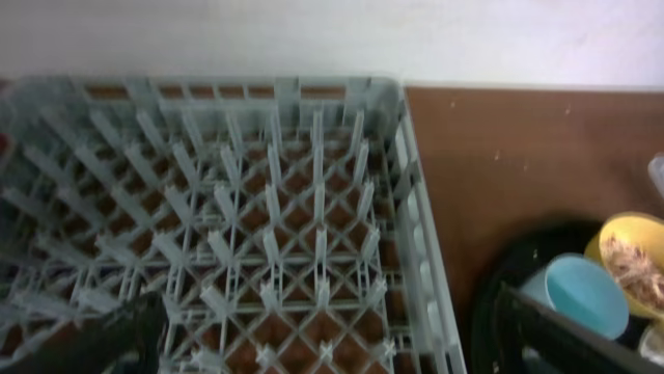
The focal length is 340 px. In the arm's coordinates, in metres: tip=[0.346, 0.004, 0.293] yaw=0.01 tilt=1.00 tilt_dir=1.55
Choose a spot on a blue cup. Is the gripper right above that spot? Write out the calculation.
Blue cup: at (573, 286)
Where the gripper would land: (317, 366)
Gap right in the image: about 0.265 m
Gap up in the image: about 0.073 m
Image right, in the arm's axes = (cos(yaw), sin(yaw)) = (cos(0.01), sin(0.01)) = (1.000, 0.010)
Image up, in the arm's axes = (-sin(yaw), cos(yaw)) = (-0.010, 1.000)
Move = gap right * image right + gap up * image up = 0.265 * (1.000, 0.010) + 0.073 * (-0.010, 1.000) = (0.264, 0.076) m
Goal = tip + move = (0.346, 0.004) + (0.264, 0.076) = (0.610, 0.080) m
Distance to move = sqrt(0.264^2 + 0.076^2) = 0.275 m
Lined up (within 0.02 m)? 0.275 >= 0.02, so no
